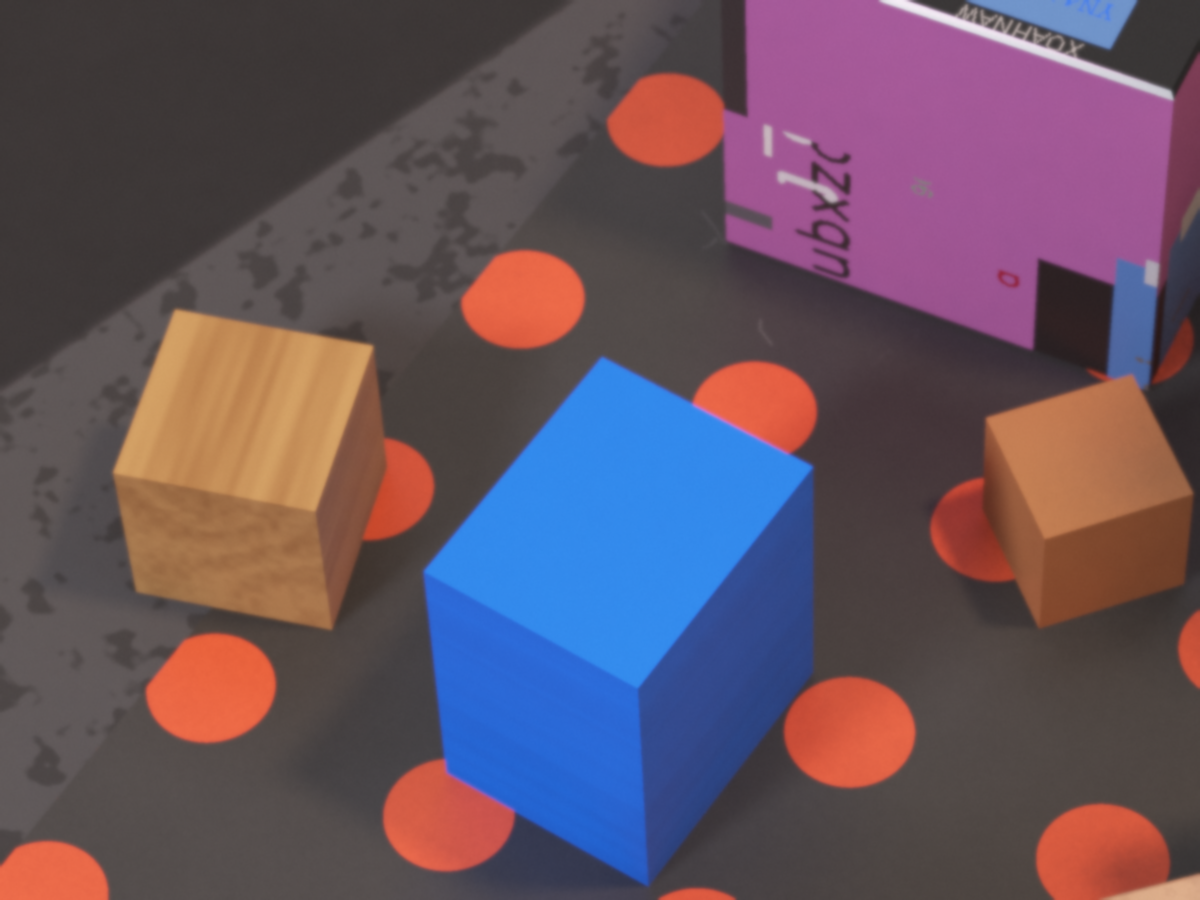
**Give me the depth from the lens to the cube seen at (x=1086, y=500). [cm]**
73.9 centimeters

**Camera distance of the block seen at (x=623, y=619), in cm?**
69.5 centimeters

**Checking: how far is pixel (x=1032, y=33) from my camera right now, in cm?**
72.9 centimeters

